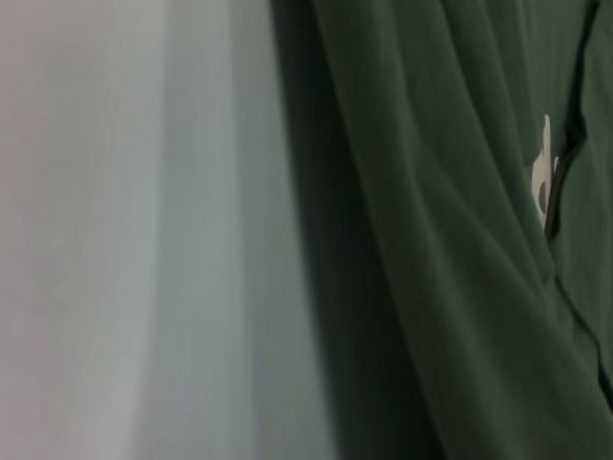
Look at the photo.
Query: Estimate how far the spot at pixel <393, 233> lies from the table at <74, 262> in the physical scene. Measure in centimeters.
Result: around 9.1 cm
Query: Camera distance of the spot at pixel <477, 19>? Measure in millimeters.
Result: around 249 mm
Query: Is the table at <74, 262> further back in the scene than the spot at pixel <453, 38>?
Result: no
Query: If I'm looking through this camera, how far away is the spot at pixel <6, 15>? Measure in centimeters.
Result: around 12.7 cm
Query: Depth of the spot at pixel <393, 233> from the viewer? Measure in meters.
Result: around 0.207 m
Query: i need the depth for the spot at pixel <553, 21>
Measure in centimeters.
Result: around 38.8 cm
